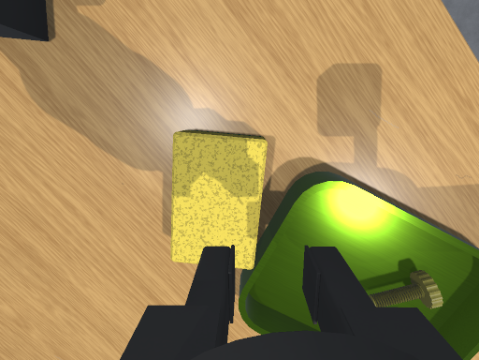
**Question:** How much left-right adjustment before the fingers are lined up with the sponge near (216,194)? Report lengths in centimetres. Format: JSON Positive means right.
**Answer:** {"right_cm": -3.3}

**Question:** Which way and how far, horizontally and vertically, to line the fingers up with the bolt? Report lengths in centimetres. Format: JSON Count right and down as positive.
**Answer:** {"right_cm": 12.5, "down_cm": 7.1}

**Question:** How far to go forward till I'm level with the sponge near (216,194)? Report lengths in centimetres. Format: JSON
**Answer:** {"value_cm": 6.9}

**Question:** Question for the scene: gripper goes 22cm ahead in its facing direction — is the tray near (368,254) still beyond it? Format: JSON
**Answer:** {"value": false}

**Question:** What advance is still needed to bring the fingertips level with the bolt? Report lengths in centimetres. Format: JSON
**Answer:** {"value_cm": 7.6}

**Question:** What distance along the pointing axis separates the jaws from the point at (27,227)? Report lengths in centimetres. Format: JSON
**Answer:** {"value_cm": 10.4}

